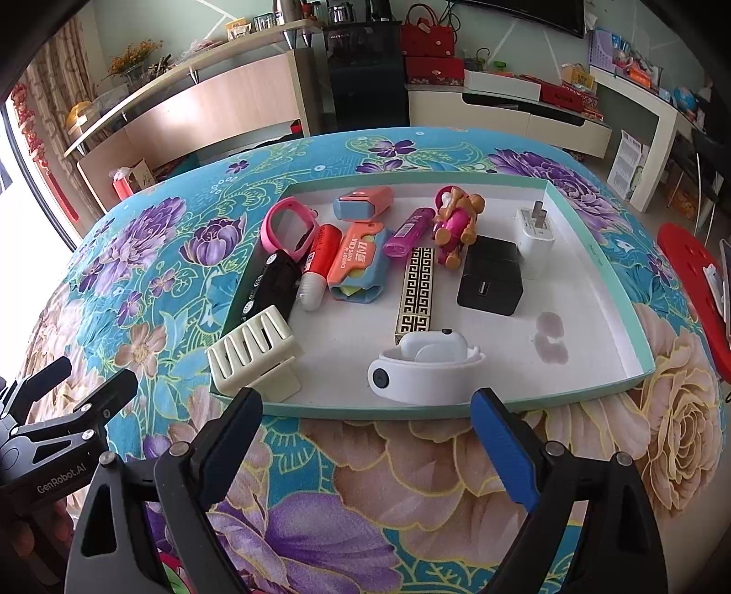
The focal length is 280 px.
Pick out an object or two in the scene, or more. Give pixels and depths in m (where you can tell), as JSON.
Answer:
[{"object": "shallow teal-rimmed box", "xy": [633, 321]}, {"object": "cream slotted holder", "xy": [254, 349], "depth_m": 0.136}, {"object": "red stool", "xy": [689, 270]}, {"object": "black charger", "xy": [491, 278], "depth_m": 0.164}, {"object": "gold-patterned bar", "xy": [415, 292], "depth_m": 0.181}, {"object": "white plug", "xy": [532, 235], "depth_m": 0.167}]

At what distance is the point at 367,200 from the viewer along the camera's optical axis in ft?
0.68

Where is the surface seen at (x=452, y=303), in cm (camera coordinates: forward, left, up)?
(19.1, -6.2, 0.8)

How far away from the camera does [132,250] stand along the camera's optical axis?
0.30m

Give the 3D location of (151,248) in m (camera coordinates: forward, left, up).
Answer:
(0.299, 0.296, 0.092)

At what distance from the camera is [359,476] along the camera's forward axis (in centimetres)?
13.5

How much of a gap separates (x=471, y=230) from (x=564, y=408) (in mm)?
137

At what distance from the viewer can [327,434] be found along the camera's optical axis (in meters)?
0.15

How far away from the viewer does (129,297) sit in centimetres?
24.4

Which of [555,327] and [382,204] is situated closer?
[555,327]

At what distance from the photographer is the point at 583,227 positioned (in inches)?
7.52

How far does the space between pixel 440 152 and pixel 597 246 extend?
0.816 ft

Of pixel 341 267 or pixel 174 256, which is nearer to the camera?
pixel 341 267

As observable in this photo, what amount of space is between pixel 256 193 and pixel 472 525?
401mm

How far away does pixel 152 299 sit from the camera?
23.7 centimetres

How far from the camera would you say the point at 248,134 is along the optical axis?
1.34 metres

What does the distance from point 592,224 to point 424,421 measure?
288 mm

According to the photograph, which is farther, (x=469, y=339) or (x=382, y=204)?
(x=382, y=204)
